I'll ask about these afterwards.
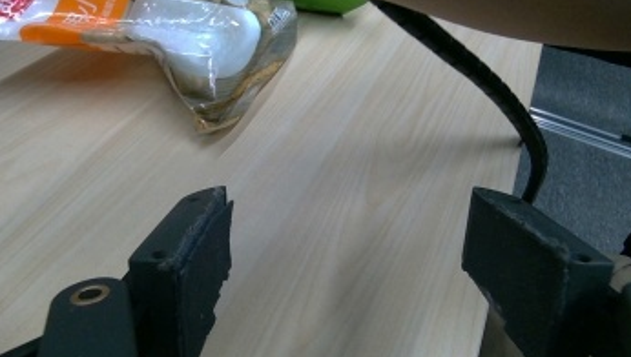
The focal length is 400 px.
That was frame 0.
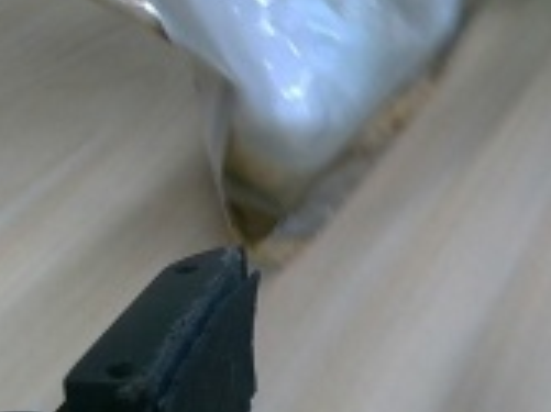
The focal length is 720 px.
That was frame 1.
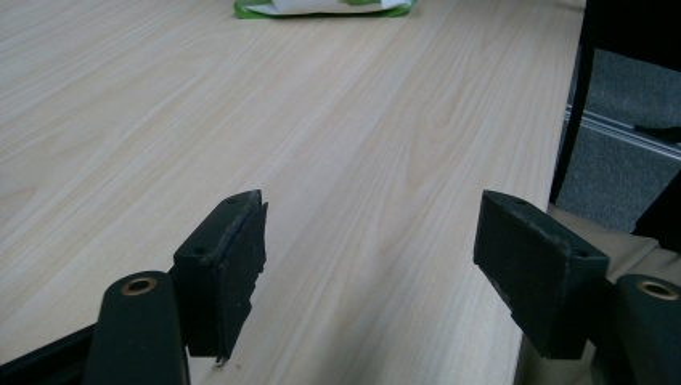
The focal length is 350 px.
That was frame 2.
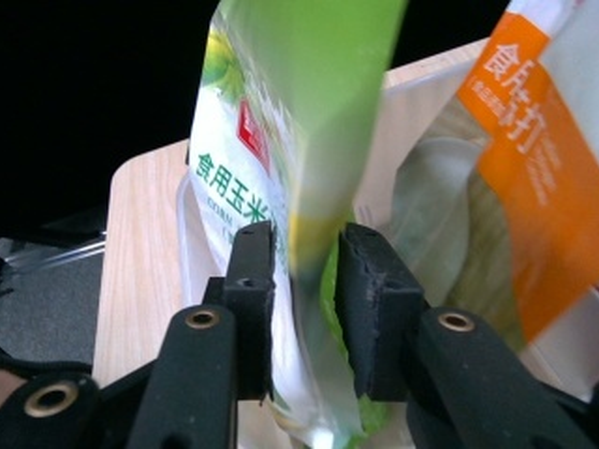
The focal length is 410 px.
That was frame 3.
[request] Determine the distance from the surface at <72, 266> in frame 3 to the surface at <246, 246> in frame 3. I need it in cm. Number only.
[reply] 127.9
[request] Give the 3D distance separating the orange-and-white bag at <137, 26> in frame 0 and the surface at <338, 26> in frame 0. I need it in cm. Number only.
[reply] 15.9
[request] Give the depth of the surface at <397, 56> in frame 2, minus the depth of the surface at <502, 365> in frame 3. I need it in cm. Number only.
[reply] 19.5
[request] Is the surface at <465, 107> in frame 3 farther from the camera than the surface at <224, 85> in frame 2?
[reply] No
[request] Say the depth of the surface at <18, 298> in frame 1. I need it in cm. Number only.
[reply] 18.6
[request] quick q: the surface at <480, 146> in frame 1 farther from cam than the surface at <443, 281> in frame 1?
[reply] Yes
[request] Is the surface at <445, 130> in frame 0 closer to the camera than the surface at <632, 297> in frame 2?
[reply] No
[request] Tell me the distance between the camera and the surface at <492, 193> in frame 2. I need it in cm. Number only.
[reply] 9.9
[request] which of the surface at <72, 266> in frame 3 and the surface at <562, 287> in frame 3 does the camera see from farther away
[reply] surface at <72, 266> in frame 3
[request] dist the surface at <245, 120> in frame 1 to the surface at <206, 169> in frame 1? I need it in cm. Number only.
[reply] 6.4
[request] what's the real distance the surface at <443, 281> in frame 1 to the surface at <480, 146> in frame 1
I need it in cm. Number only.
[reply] 5.4
